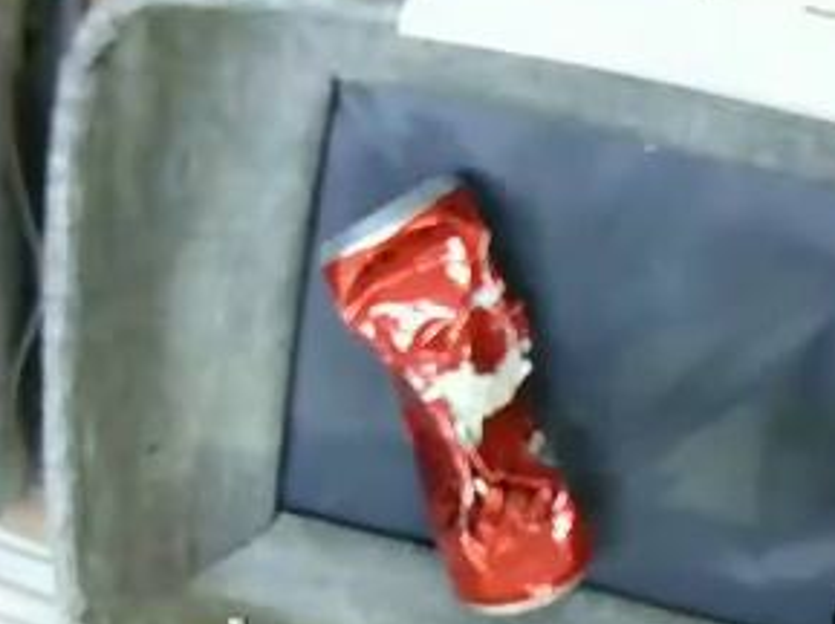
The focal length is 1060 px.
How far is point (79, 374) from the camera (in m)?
0.287
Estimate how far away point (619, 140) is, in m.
0.317
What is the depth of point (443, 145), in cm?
32.9
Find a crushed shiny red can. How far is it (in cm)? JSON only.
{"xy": [411, 275], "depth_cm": 29.8}
